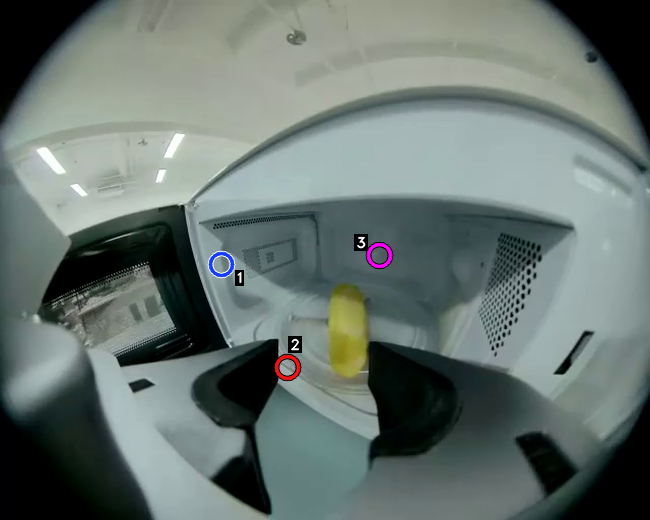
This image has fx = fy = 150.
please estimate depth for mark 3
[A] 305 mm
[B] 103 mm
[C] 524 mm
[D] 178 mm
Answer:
[A]
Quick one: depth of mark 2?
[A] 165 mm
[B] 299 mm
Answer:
[A]
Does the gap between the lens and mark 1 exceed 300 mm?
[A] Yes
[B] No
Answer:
[B]
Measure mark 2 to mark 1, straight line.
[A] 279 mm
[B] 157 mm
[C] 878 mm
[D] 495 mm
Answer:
[B]
